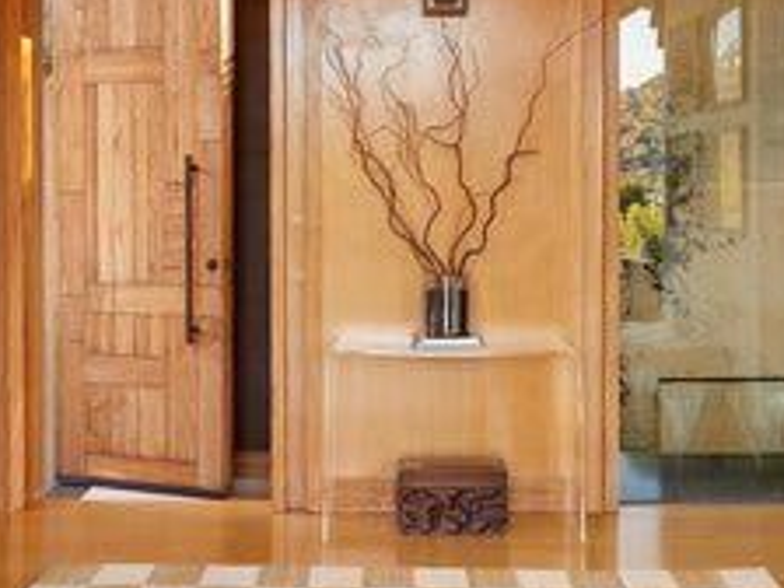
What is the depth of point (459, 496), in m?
3.752
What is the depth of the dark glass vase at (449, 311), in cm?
383.0
